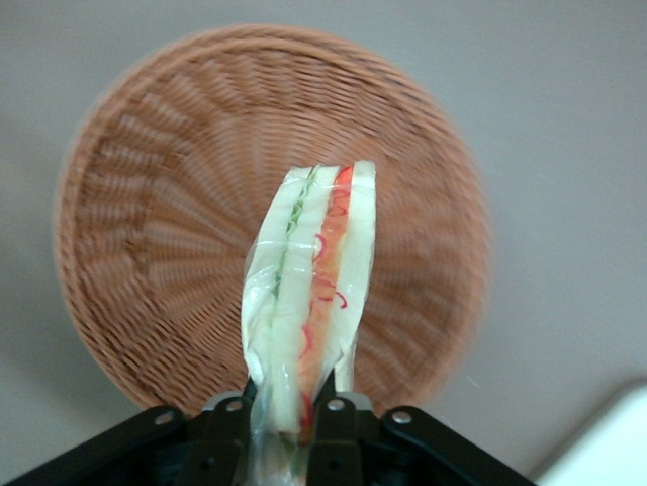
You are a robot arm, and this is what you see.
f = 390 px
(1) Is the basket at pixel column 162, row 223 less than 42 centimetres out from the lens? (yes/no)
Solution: yes
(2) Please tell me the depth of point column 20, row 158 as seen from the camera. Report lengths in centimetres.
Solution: about 31.7 centimetres
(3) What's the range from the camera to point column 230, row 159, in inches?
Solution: about 11.8 inches
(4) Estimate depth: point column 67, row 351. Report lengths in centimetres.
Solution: about 35.0 centimetres
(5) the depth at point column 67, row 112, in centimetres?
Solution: about 30.7 centimetres
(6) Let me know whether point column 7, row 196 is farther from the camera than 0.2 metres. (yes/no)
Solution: yes
